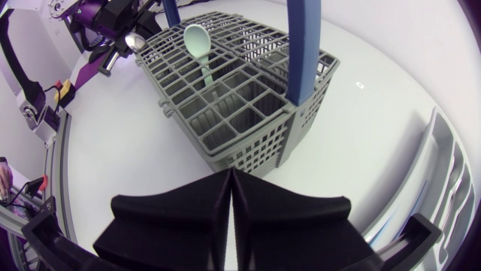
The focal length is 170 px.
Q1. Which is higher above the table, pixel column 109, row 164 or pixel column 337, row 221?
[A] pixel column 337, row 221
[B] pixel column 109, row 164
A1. [A] pixel column 337, row 221

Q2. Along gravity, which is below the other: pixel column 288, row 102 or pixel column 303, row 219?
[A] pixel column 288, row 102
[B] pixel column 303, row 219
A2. [A] pixel column 288, row 102

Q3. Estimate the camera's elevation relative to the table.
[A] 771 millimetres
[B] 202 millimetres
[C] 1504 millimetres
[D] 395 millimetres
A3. [B] 202 millimetres

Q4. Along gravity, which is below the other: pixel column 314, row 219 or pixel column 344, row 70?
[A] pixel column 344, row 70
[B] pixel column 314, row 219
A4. [A] pixel column 344, row 70

